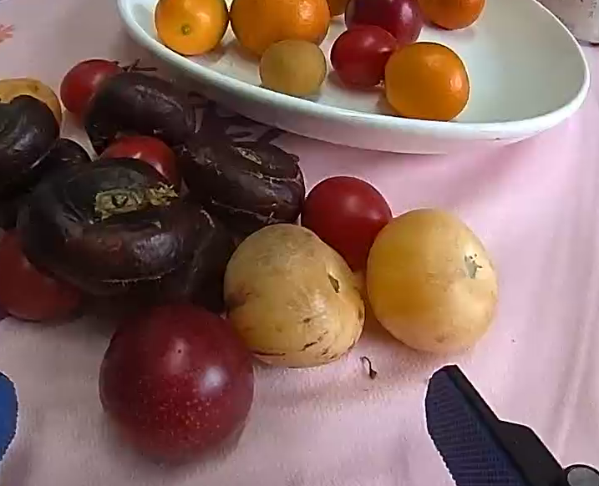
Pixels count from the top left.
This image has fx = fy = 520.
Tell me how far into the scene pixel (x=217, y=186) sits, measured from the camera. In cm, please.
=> 15.4 cm
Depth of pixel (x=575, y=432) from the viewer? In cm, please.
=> 13.7 cm
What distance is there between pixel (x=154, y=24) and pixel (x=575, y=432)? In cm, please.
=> 24.4 cm
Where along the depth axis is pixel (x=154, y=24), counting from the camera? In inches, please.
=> 8.9 in
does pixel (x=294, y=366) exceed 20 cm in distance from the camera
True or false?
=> false
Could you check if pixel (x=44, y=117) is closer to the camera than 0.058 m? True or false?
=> false
